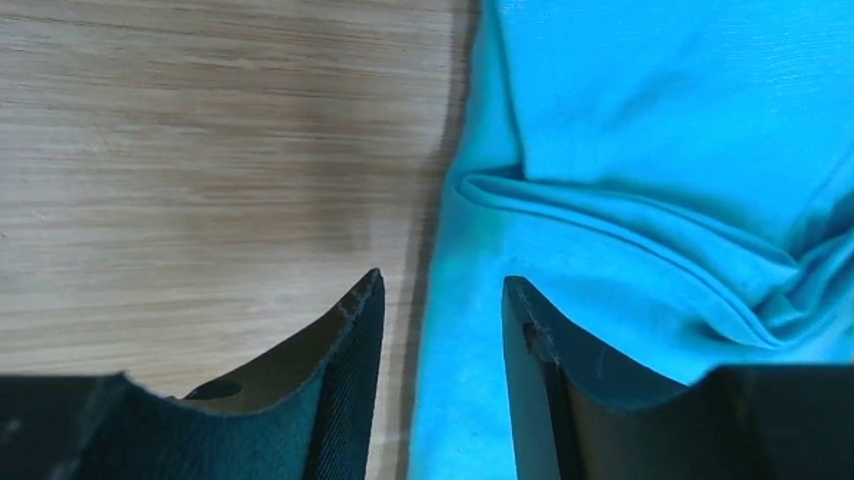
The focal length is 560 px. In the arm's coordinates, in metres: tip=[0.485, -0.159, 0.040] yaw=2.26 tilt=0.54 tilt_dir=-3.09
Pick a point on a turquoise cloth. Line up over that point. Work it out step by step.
Turquoise cloth: at (688, 152)
Spot straight below the gripper: (428, 254)
Error right in the picture: about 0.080 m
Error up in the picture: about 0.025 m
Picture right, in the arm's axes = (cos(yaw), sin(yaw)) = (cos(2.26), sin(2.26)) = (-0.636, 0.772)
Picture up, in the arm's axes = (-sin(yaw), cos(yaw)) = (-0.772, -0.636)
Move = error right * picture right + error up * picture up = 0.080 * (-0.636, 0.772) + 0.025 * (-0.772, -0.636) = (-0.070, 0.046) m
New position = tip + move = (0.485, -0.159) + (-0.070, 0.046) = (0.415, -0.113) m
Length of the move = sqrt((-0.070)^2 + 0.046^2) = 0.084 m
Lined up before moving (within 0.02 m)? 0.084 >= 0.02, so no
